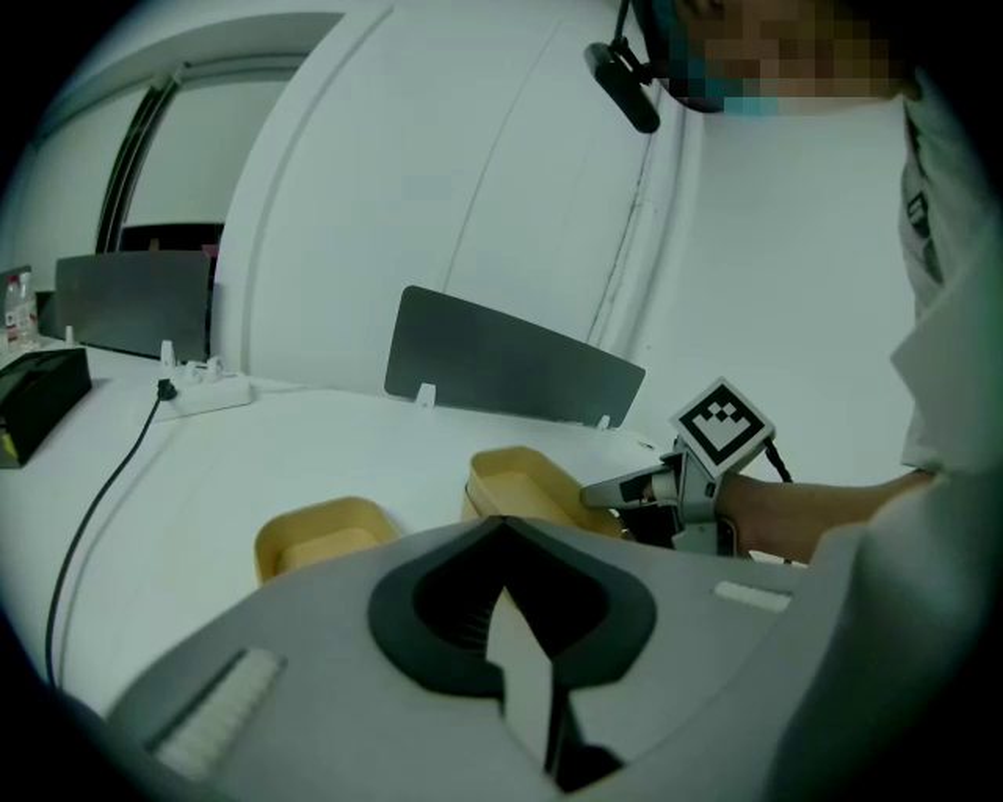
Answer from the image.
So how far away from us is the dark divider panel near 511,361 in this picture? Roughly 56.3 cm.
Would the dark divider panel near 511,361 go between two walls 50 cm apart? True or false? True
